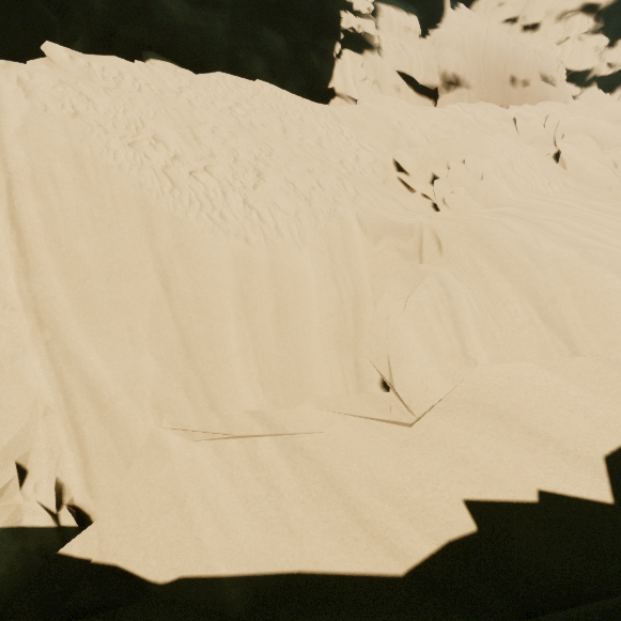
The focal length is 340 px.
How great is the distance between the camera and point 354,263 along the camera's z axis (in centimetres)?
757

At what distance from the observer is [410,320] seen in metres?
5.02

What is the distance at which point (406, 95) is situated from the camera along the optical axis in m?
23.8

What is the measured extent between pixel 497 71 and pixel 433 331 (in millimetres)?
32150

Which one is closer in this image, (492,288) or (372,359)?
(372,359)

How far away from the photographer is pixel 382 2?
24127 mm

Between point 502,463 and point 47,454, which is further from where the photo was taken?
point 47,454

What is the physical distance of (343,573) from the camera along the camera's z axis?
117 inches

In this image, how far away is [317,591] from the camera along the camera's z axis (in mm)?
2888

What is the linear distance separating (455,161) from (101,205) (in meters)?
9.59

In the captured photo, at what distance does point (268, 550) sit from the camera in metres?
3.21

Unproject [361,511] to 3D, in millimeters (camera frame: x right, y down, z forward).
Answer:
(507, 2003, 3395)

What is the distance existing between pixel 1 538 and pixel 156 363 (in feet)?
9.53

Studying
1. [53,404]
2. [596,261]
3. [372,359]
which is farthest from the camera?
[596,261]

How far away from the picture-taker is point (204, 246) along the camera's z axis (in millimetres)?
6107

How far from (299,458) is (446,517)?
1574 mm

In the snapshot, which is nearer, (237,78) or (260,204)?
(260,204)

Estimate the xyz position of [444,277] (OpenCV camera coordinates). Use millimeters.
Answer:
(2153, -532, 5585)

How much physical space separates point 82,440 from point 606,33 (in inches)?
2009

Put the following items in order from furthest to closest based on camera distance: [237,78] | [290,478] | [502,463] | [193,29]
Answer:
[193,29], [237,78], [290,478], [502,463]

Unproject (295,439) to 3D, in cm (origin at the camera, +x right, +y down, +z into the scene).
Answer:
(-19, 156, 410)

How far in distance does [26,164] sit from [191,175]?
2668 millimetres

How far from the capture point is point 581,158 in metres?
12.5
